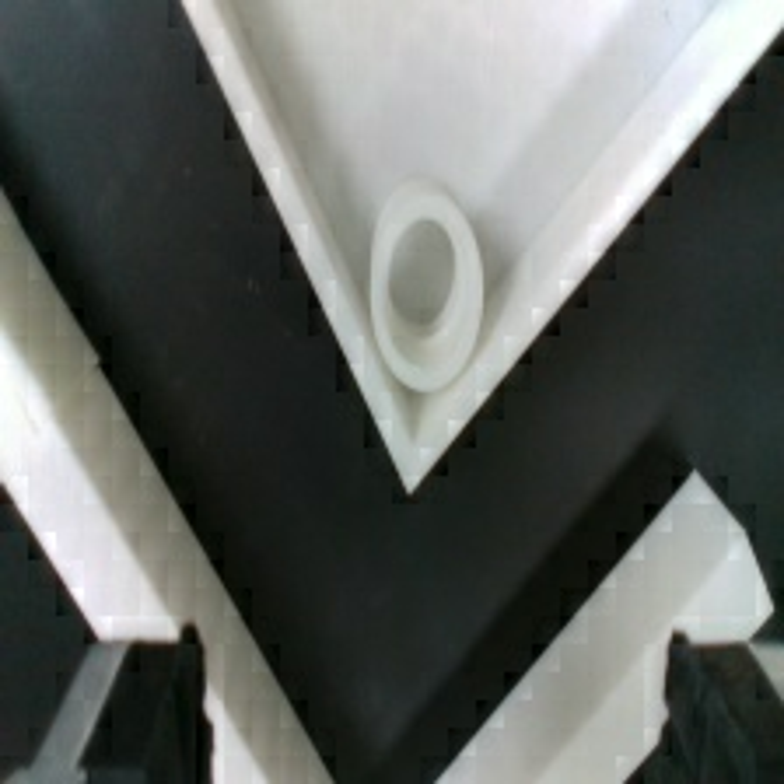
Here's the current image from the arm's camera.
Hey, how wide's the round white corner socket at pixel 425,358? approximately 3.1 cm
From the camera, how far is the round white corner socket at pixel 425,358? approximately 16.5 cm
